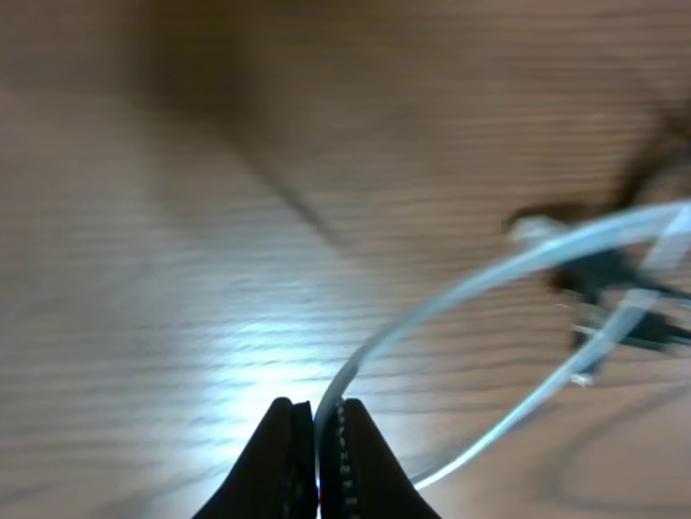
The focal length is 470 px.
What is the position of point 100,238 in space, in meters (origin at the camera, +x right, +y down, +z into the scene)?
(-0.084, -0.007, 0.155)

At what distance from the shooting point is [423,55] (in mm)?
166

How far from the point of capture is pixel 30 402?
16.3 centimetres

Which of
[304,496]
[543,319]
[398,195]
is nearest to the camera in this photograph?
[304,496]

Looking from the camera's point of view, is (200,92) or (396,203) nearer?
(200,92)

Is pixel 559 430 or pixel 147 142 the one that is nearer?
pixel 147 142

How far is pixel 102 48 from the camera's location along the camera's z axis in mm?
141

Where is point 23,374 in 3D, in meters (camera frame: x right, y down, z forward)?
(-0.115, 0.041, 0.160)

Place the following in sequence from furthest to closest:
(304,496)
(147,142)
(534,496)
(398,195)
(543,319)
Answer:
1. (534,496)
2. (543,319)
3. (398,195)
4. (147,142)
5. (304,496)

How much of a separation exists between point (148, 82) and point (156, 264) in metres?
0.061

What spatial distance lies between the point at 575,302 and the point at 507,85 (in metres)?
0.097

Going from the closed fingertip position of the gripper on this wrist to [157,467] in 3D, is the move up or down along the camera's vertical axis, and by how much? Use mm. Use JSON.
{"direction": "down", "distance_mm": 49}

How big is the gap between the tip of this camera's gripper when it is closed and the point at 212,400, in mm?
98

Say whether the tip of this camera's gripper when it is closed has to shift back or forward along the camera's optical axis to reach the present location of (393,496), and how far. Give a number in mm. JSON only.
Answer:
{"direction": "back", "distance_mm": 36}

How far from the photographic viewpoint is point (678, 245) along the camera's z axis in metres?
0.214

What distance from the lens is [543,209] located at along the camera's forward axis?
0.632 feet

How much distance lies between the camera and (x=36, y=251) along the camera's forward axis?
15.1 cm

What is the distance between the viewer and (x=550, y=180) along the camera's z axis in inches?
7.49

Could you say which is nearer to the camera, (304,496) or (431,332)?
(304,496)

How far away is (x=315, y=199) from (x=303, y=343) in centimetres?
5.6

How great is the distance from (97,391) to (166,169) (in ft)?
0.283

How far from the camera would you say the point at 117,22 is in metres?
0.140

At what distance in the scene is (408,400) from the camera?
0.201 metres

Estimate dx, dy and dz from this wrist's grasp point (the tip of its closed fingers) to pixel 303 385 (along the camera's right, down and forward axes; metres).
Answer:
(-0.011, 0.017, 0.092)

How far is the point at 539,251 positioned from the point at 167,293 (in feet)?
0.485

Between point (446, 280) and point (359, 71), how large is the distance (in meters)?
0.086

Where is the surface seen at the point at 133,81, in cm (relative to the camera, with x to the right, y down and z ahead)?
(-6.8, -5.7, 14.6)
